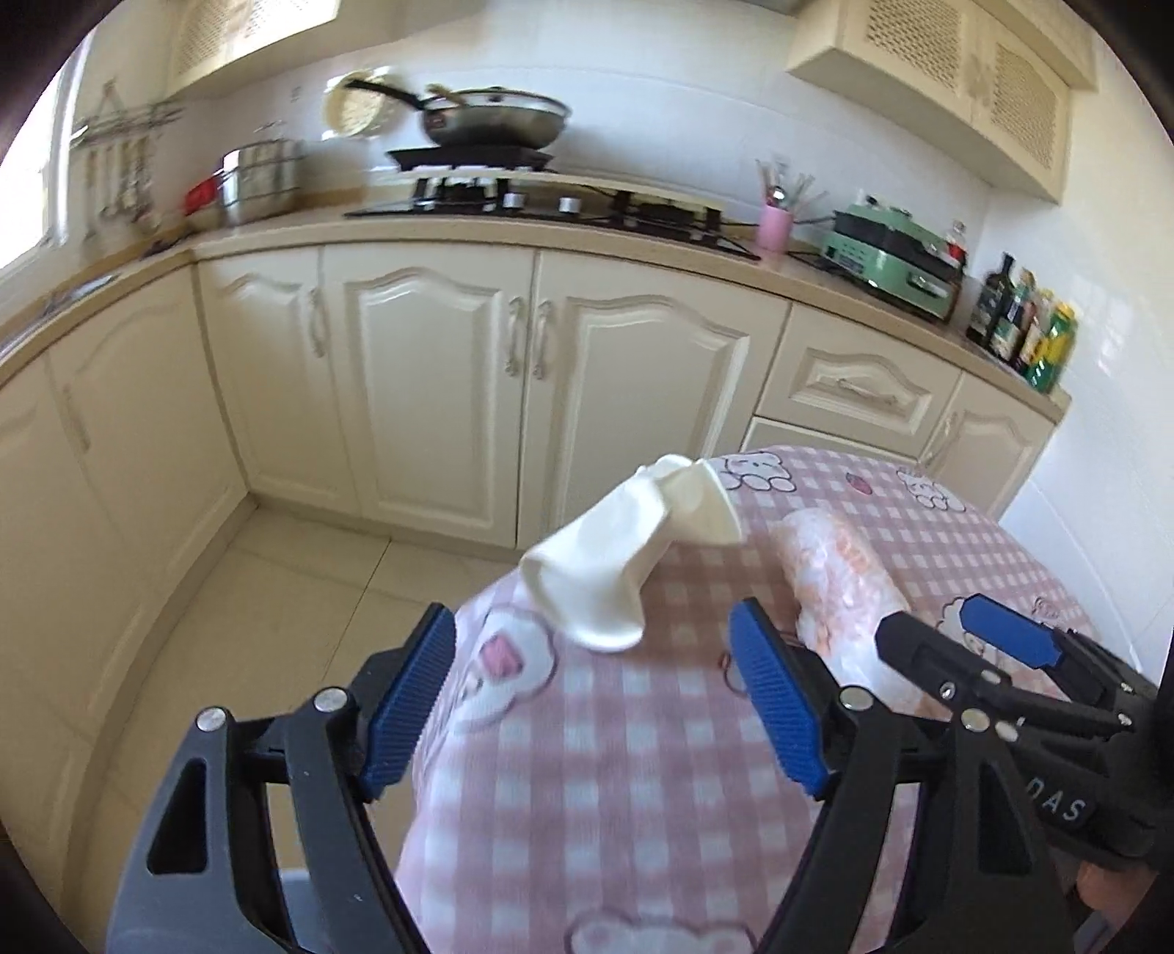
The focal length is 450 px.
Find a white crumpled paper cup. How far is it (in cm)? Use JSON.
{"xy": [624, 557], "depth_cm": 15.3}
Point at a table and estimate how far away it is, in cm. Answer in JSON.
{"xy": [660, 829], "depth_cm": 12.8}
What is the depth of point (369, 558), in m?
1.06
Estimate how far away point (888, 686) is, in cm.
14.1
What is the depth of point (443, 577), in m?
1.06
